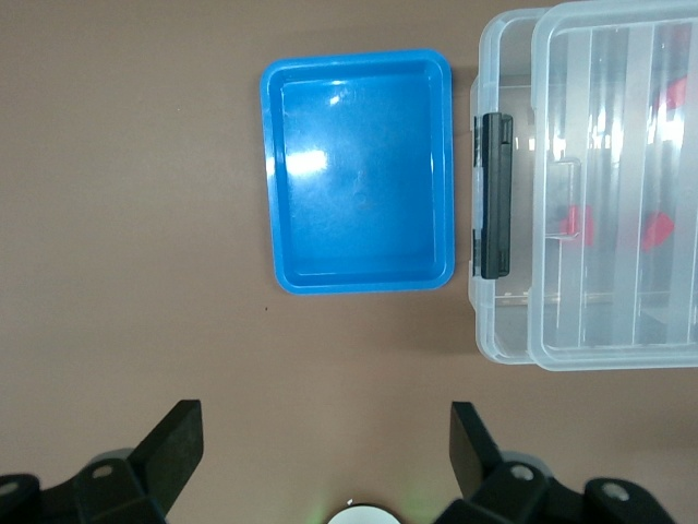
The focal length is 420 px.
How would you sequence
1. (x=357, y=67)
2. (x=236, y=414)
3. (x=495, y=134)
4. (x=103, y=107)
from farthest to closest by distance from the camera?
(x=236, y=414)
(x=103, y=107)
(x=357, y=67)
(x=495, y=134)

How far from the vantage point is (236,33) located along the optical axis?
0.60 metres

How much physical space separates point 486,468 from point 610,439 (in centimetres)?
72.9

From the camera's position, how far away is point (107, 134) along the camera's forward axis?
0.63 metres

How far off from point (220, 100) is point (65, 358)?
0.49m

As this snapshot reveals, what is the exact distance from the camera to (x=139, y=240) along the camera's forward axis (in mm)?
656

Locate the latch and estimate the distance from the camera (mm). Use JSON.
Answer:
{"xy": [497, 195], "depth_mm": 462}

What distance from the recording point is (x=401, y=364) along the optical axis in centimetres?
67.7

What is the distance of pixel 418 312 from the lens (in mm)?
661

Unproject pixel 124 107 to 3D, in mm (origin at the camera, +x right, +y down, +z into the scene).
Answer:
(-337, -236, 621)

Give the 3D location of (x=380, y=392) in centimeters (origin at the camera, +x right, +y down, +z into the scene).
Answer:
(4.5, 20.4, 68.7)

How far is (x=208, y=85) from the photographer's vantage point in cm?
61.2

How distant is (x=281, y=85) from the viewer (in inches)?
23.78

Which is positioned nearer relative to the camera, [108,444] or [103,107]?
[103,107]

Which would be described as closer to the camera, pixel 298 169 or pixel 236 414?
pixel 298 169

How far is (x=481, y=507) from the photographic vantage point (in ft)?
0.28

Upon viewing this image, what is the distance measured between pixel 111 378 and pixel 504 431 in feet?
2.15

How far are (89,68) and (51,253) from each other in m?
0.29
